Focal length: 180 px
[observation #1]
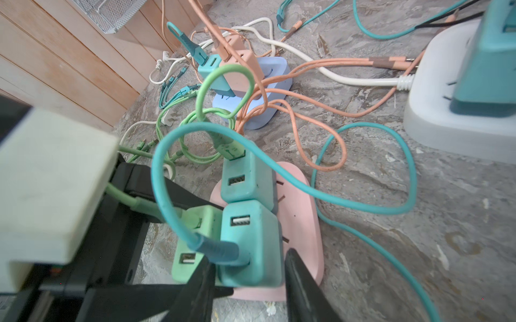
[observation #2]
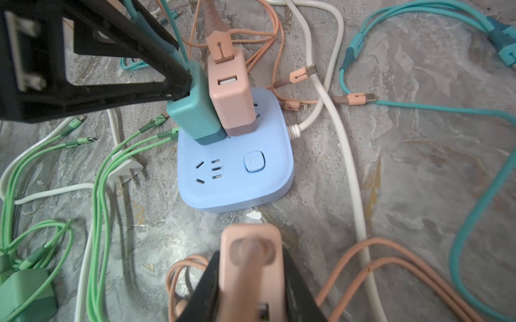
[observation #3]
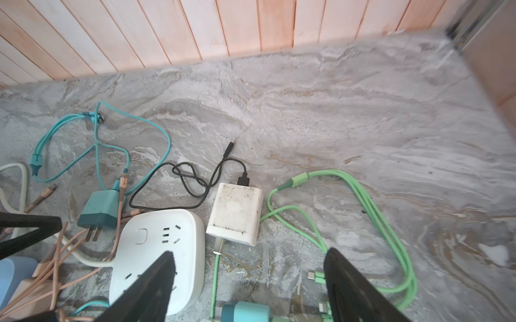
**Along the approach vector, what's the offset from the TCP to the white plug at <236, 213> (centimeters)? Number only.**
9.0

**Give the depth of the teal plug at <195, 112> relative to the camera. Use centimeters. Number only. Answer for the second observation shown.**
11.8

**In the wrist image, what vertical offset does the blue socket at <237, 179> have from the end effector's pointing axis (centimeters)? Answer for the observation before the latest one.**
1.3 up

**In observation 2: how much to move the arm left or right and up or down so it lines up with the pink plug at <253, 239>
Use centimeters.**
0.4 to the right, 2.5 up

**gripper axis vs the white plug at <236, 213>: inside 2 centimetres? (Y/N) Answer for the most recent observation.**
N

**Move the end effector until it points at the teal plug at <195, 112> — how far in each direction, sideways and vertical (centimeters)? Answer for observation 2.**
3.1 to the left, 5.9 up

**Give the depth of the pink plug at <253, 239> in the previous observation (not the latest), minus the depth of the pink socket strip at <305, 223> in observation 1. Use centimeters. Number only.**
-5.5

